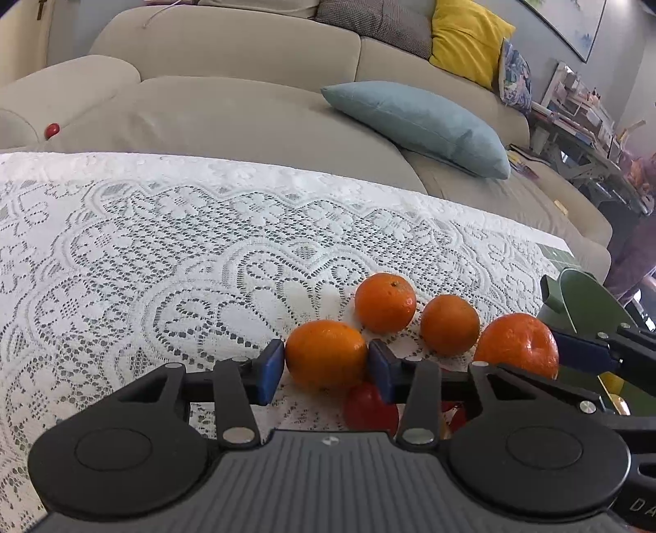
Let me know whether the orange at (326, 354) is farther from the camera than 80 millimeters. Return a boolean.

True

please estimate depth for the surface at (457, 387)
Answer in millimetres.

93

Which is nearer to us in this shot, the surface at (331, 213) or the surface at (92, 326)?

surface at (92, 326)

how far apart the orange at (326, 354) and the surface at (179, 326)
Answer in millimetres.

97

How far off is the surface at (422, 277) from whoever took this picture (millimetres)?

283

